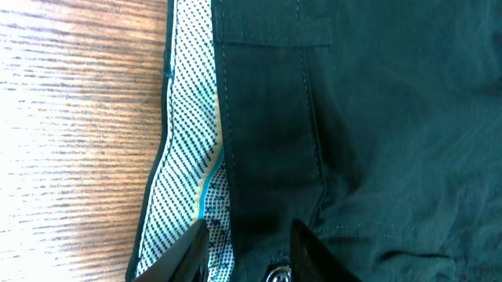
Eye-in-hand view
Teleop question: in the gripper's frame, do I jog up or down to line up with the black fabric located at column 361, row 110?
Up.

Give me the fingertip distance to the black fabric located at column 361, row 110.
8.6 centimetres.

